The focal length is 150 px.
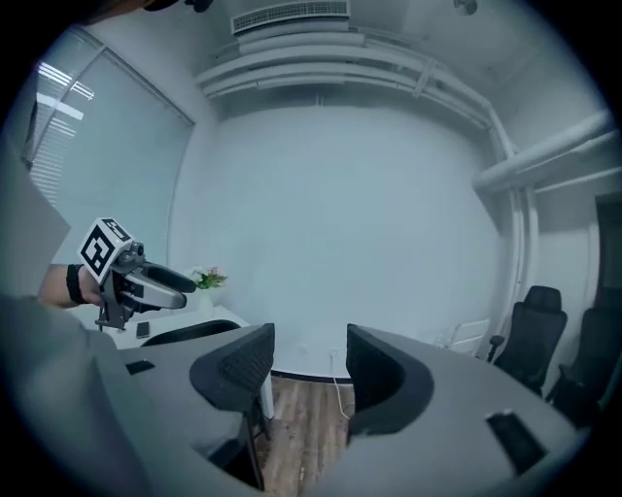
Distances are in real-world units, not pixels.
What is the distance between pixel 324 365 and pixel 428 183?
73.90 inches

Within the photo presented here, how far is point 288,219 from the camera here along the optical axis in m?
1.137

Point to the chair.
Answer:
(471, 338)

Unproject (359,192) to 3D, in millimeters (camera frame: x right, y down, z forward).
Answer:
(374, -474, 1085)

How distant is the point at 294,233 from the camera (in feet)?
3.717

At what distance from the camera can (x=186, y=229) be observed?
1083mm

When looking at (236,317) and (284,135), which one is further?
(284,135)

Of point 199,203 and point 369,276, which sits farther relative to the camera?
point 199,203

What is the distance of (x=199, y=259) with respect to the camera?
121.2 cm

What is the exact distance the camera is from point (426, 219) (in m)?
1.040

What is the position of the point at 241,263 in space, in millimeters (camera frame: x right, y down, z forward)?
(-601, 97, 1176)

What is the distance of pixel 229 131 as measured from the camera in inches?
46.56

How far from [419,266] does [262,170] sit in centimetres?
156.7

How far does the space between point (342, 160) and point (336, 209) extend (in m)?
0.435

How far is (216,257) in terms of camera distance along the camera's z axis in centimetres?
119.7

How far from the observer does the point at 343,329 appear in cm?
111.0

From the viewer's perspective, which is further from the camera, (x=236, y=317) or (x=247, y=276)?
(x=247, y=276)

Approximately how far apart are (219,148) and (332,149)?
1178 mm
